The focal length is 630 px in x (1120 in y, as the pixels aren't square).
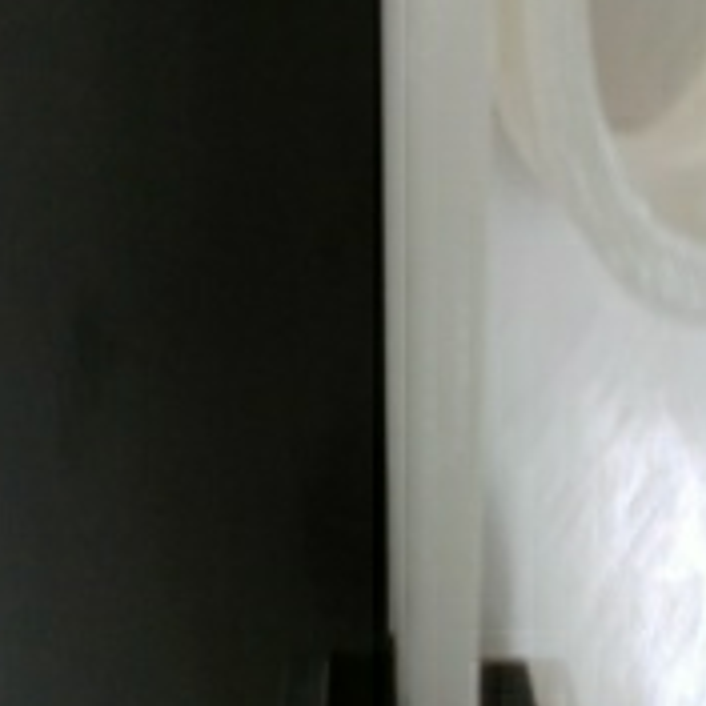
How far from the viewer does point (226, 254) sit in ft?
0.264

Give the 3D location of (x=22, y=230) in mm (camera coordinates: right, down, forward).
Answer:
(-41, -8, 80)

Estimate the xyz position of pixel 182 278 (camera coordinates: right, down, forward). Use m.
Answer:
(-0.022, -0.005, 0.081)

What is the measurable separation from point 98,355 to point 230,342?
1.7 centimetres

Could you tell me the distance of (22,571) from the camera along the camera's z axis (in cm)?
9.0

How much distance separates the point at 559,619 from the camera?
10.7 cm

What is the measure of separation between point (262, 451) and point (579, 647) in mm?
60

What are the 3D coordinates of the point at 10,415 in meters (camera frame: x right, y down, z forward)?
(-0.045, 0.005, 0.085)

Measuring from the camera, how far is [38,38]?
75mm

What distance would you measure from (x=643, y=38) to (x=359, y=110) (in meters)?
0.044

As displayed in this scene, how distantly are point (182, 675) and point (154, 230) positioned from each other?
0.037 metres

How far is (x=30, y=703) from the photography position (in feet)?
0.308

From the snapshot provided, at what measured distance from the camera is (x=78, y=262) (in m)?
0.081

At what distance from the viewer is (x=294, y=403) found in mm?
85

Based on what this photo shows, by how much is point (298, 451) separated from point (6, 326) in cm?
3.8

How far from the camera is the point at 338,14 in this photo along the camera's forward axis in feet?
0.246

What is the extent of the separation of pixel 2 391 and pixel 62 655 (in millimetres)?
23

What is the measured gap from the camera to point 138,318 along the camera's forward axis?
82 mm
